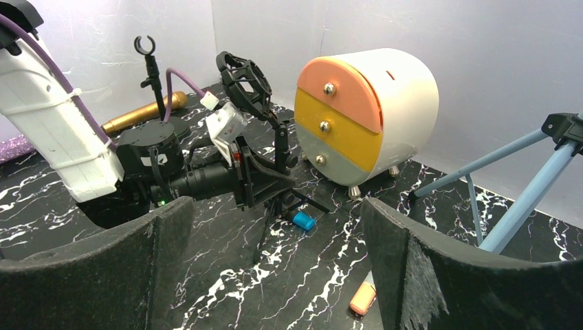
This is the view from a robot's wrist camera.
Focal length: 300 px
To push the tripod @ (562, 127) closer to the small blue cap @ (302, 220), which way in the camera image should the gripper shove it, right or left?
left
Counting the small blue cap @ (302, 220) and the tripod @ (562, 127), how many lie further left in the image than the tripod @ (562, 127): none or one?
one
